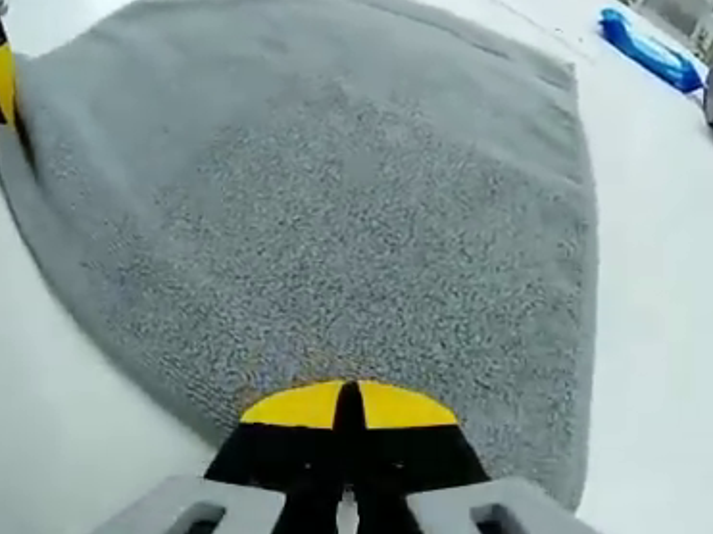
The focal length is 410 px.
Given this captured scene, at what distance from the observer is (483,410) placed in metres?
0.130

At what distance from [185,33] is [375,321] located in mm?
226

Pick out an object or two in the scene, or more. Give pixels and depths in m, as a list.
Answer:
- towel [335, 179]: 0.175 m

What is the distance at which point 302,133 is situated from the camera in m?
0.186

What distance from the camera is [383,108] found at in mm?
209

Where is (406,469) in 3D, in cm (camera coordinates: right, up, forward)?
(1.0, -3.9, 7.1)

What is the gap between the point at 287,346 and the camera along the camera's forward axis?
0.133 m

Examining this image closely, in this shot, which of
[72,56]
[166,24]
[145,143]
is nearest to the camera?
[145,143]

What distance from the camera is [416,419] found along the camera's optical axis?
0.092m

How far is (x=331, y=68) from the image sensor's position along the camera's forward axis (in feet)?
0.728

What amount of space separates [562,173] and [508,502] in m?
0.201

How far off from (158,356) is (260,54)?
187 mm

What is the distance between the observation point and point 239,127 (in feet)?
0.592

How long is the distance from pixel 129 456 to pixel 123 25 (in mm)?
276

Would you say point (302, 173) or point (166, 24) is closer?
point (302, 173)

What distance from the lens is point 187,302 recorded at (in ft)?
0.434

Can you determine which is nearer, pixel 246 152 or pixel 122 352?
pixel 122 352

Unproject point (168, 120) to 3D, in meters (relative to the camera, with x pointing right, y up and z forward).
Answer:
(-0.093, 0.070, 0.175)
